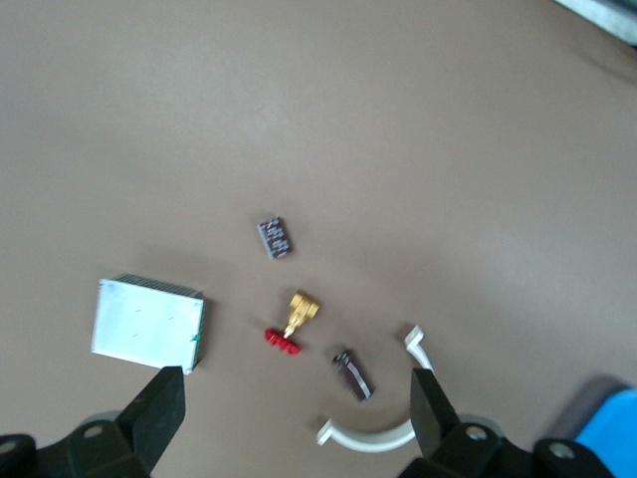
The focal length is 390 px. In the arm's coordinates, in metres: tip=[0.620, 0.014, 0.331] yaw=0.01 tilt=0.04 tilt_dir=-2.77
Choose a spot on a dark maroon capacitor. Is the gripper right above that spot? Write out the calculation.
Dark maroon capacitor: at (348, 365)
Spot straight below the gripper: (322, 265)
Offset right in the picture ~ 0.032 m
Offset up in the picture ~ -0.125 m
Picture right, in the arm's axes = (cos(yaw), sin(yaw)) = (cos(0.01), sin(0.01)) = (1.000, 0.010)
Picture up, in the arm's axes = (-sin(yaw), cos(yaw)) = (-0.010, 1.000)
Move = offset right * picture right + offset up * picture up = 0.032 * (1.000, 0.010) + (-0.125) * (-0.010, 1.000) = (0.033, -0.125) m
Target = tip + move = (0.620, 0.014) + (0.033, -0.125) = (0.653, -0.111) m
Length of the move = sqrt(0.033**2 + (-0.125)**2) = 0.129 m
Lined up (within 0.02 m)? 0.129 >= 0.02, so no
